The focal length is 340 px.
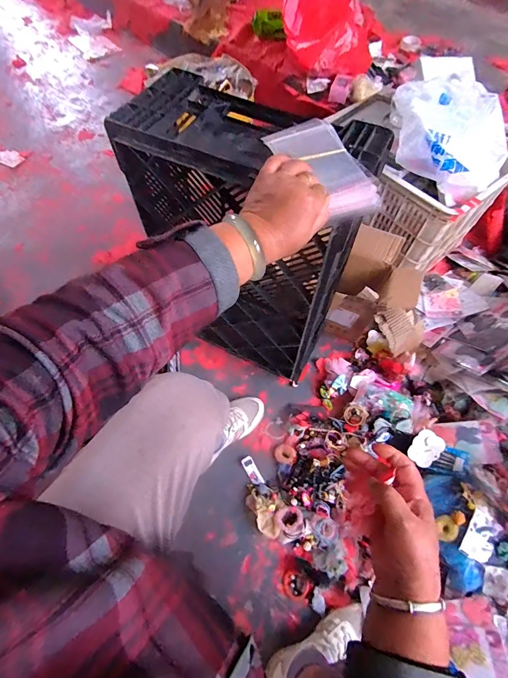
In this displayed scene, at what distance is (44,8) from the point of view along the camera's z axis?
6.333ft

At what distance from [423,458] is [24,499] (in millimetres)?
851

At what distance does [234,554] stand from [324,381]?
18.35 inches

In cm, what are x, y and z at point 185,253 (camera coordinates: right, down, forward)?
(-6.5, -8.1, 32.0)

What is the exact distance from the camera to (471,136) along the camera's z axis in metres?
0.87

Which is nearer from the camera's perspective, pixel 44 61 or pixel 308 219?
pixel 308 219

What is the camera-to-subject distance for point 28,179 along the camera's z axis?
1.34 m

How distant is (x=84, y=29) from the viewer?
1837 millimetres

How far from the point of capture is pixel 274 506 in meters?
0.78

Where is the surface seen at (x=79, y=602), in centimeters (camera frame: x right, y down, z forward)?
(-10.1, 15.2, 19.5)

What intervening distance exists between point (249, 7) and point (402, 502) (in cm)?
228.6

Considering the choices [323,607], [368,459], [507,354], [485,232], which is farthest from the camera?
[485,232]

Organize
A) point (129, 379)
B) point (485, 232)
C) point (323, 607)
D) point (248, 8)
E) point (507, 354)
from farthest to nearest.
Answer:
point (248, 8), point (485, 232), point (507, 354), point (323, 607), point (129, 379)

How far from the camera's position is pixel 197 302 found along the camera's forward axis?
32.8 centimetres

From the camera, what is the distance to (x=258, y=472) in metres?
0.83

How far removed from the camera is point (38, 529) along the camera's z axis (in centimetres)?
20.8

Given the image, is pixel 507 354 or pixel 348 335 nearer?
pixel 507 354

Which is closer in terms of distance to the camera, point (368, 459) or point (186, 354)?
point (368, 459)

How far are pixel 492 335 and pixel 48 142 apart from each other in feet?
5.81

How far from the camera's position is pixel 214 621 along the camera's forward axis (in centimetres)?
27.4

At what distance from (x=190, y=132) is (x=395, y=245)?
2.040ft

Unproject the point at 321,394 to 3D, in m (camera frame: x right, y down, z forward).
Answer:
(0.186, 0.151, 0.929)

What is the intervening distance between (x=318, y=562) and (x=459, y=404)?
520 millimetres
